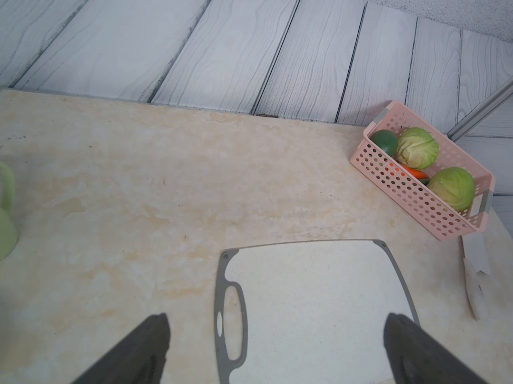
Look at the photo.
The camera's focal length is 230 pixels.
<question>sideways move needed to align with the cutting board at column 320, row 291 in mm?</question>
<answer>About 89mm to the right, I think.</answer>
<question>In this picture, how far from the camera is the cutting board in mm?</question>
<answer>The depth is 379mm.</answer>
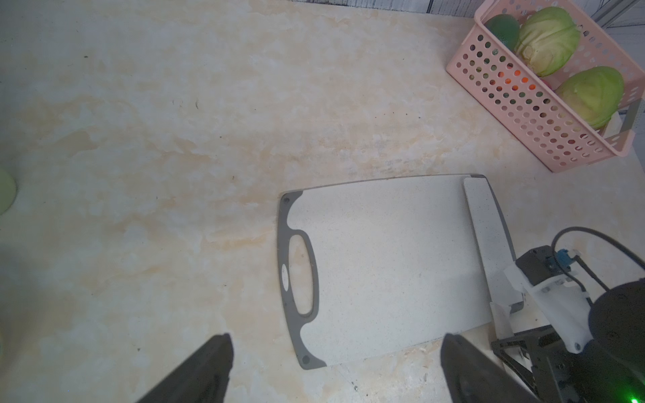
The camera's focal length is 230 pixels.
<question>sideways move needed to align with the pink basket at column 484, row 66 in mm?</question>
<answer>About 247mm to the right, I think.</answer>
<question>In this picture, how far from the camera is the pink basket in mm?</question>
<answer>The depth is 352mm.</answer>
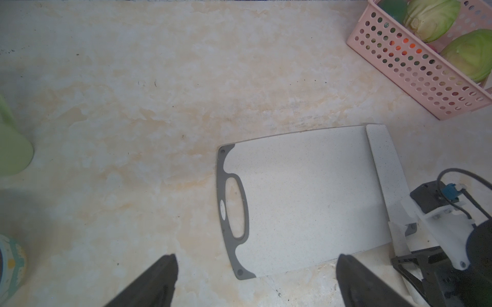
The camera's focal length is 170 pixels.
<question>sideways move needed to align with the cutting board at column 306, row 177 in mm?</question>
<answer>About 98mm to the right, I think.</answer>
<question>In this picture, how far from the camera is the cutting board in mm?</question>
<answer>The depth is 294mm.</answer>
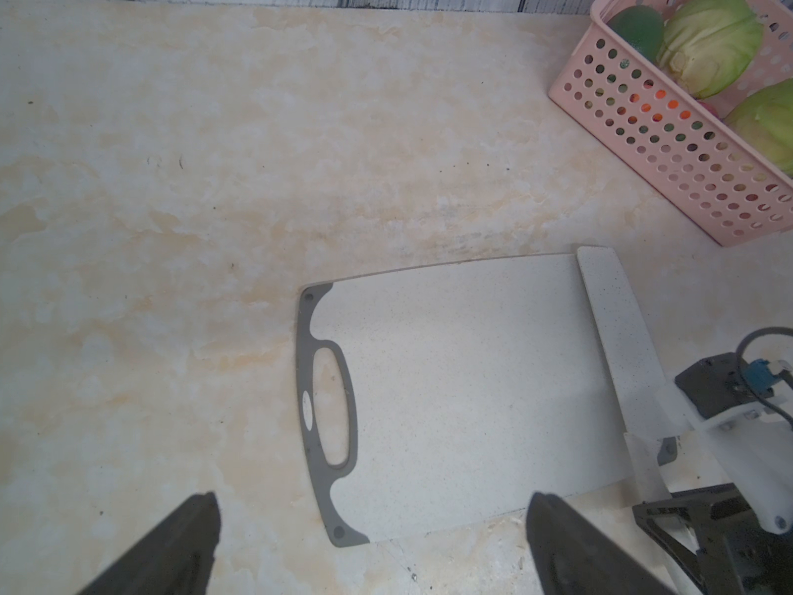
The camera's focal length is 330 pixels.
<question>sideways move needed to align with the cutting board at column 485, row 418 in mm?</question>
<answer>About 109mm to the right, I think.</answer>
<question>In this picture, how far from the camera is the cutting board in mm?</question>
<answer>The depth is 284mm.</answer>
